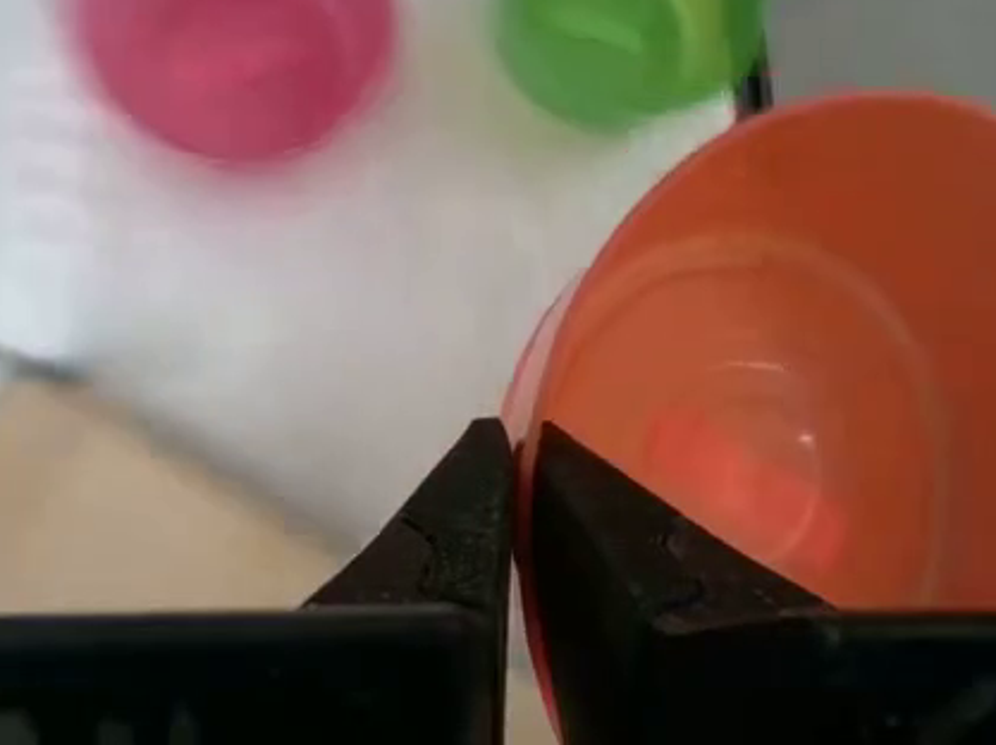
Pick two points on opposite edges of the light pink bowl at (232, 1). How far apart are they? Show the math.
Physical span ≈ 12.6 cm
Opposite edges: (75, 23), (392, 23)
Span in pixels = 392 - 75 = 317 px
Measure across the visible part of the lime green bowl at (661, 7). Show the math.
Physical span ≈ 11.3 cm
Opposite edges: (500, 7), (760, 7)
Span in pixels = 760 - 500 = 260 px
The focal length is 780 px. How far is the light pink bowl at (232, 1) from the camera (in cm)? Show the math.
Distance = focal length · physical span / span in pixels = 780 · 12.6 / 317 = 31.0 cm
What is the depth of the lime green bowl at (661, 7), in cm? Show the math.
Distance = focal length · physical span / span in pixels = 780 · 11.3 / 260 = 33.9 cm
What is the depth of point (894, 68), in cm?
159.2
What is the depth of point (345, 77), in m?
0.32
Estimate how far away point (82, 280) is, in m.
0.29
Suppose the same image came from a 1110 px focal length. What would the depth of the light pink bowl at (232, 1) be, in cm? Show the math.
Distance = focal length · physical span / span in pixels = 1110 · 12.6 / 317 = 44.1 cm
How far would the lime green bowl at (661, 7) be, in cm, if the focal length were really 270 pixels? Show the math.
Distance = focal length · physical span / span in pixels = 270 · 11.3 / 260 = 11.7 cm
